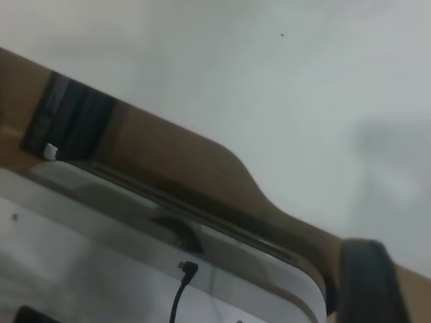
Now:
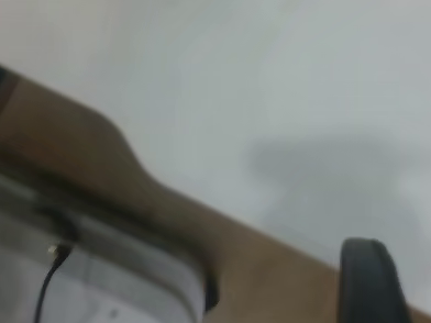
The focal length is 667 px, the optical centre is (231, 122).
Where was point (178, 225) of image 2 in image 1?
[294, 229]
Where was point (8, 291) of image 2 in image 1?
[139, 302]
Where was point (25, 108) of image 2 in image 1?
[142, 119]
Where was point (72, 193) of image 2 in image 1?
[189, 200]
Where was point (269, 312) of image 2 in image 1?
hidden
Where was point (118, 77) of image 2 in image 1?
[237, 107]
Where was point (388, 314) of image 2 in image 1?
on the gripper
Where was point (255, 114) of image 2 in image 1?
[375, 138]
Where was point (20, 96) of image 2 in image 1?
[137, 108]
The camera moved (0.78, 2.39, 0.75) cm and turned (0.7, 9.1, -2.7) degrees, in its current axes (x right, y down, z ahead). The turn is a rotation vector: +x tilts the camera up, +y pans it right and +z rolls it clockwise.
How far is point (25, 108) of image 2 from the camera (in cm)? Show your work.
In image 1: (142, 119)
Lens distortion: small
Corrected for the turn = (142, 119) rotated by (-0.7, -9.1, 2.7) degrees = (31, 120)
Shift in y = 120 - 108 = 12 px
Pixels from centre = 120 - 122 = -2 px
Depth = (focal length × move down - pixels from centre × move ahead) / shift = (667 × 2.39 - (-2) × 0.75) / 12 = (1594.13 - (-1.5)) / 12 = 1595.63 / 12 = 133.0 cm
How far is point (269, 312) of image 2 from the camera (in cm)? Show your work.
In image 1: hidden, so can't triangulate
Depth ≈ 128.2 cm
